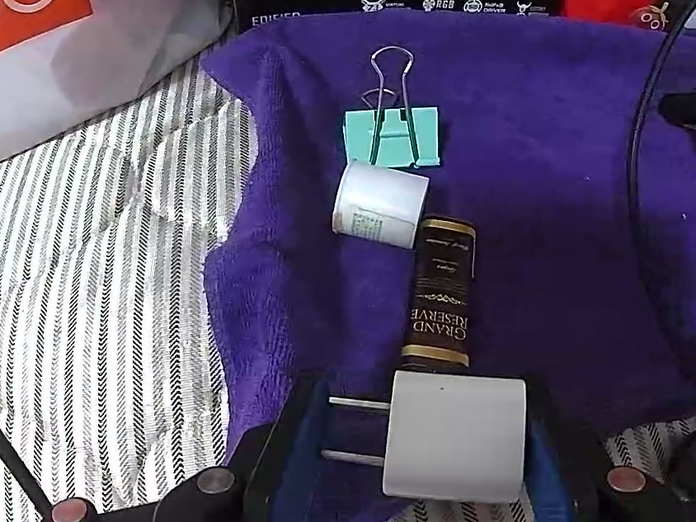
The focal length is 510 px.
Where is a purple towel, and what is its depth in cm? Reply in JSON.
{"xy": [558, 194], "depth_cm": 22.7}
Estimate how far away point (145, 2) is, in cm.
19.5
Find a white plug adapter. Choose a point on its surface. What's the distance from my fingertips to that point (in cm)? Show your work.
Where the fingertips would meet: at (418, 386), depth: about 13.1 cm
White plug adapter: at (455, 449), depth: about 9.6 cm
Forward = object depth - fingertip depth = 9.6 - 13.1 = -3.5 cm
Right of the fingertips: about 0.8 cm
Down from the fingertips: about 0.4 cm
Distance = sqrt(forward^2 + right^2 + down^2) = sqrt((-3.5)^2 + 0.8^2 + 0.4^2) = 3.6 cm
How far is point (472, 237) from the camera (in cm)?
19.8
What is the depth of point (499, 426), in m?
0.098
